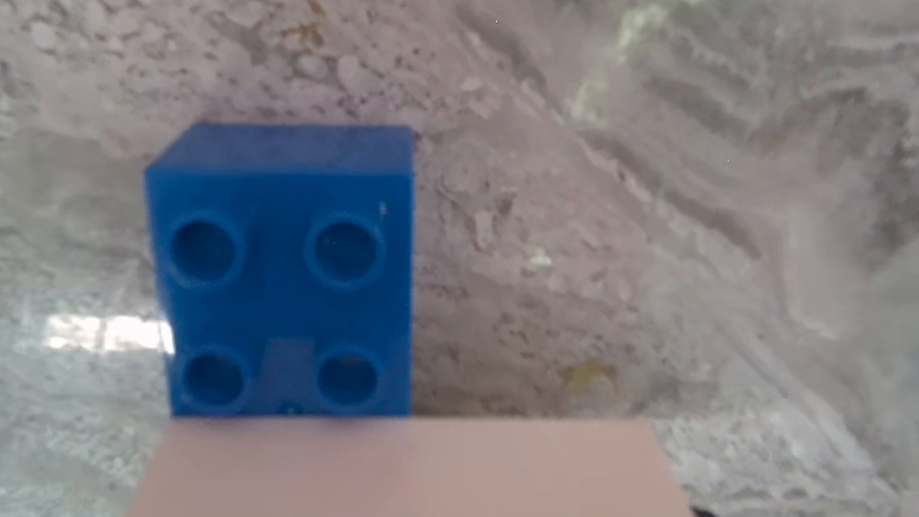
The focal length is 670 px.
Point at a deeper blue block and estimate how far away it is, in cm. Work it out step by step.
Pixel: (279, 207)
Endpoints: (157, 270), (411, 270)
Size in the image = 411 - 157 = 254 px
Real size ≈ 3.1 cm
Depth = focal length · real size / size in the image = 670 · 3.1 / 254 = 8.2 cm
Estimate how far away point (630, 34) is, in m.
0.094
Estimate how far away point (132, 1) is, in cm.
9.0
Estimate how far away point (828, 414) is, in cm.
11.4
